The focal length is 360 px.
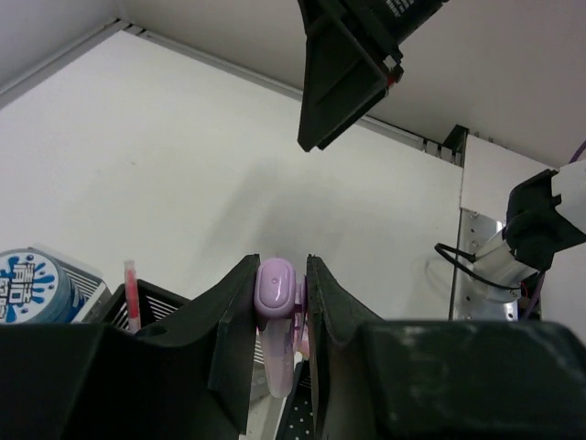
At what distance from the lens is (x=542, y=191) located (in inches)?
15.22

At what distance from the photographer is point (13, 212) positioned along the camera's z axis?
17.11 inches

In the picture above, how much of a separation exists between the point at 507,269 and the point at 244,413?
445mm

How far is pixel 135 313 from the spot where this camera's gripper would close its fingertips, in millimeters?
217

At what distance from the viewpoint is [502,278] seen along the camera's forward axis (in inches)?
18.29

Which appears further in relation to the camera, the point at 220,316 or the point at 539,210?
the point at 539,210

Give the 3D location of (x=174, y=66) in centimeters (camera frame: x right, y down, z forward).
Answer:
(-22.3, -28.1, 65.2)

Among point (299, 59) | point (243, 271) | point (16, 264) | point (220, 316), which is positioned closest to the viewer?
point (220, 316)

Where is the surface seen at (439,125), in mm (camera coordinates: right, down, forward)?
(288, -192, 722)

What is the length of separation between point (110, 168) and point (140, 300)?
260 millimetres

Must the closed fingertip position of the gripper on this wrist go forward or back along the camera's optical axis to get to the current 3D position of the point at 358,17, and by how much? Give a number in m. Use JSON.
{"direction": "forward", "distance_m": 0.117}

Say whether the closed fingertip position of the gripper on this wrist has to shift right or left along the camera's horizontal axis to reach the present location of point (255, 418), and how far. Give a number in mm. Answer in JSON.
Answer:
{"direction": "left", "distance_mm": 34}

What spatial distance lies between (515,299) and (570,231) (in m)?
0.15

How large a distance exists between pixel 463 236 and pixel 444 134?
279mm

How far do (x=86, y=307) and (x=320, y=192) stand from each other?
1.141 feet

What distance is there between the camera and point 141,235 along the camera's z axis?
45.1cm

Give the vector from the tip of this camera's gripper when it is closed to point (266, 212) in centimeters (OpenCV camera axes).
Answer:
(-3.5, -3.0, 35.7)

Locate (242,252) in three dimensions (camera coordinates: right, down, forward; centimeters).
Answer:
(-7.0, 4.1, 46.3)

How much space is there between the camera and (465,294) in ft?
1.57

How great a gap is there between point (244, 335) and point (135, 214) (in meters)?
0.41

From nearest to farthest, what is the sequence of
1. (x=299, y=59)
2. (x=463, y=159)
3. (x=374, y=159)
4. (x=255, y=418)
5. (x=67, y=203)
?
(x=255, y=418) < (x=67, y=203) < (x=374, y=159) < (x=463, y=159) < (x=299, y=59)

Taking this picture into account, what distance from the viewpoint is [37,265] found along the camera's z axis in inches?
10.50

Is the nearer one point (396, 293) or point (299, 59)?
point (396, 293)

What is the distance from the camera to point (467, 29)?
579 mm

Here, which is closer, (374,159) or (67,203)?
(67,203)

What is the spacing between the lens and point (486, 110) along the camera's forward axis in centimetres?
66.8

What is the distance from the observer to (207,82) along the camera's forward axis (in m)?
0.64
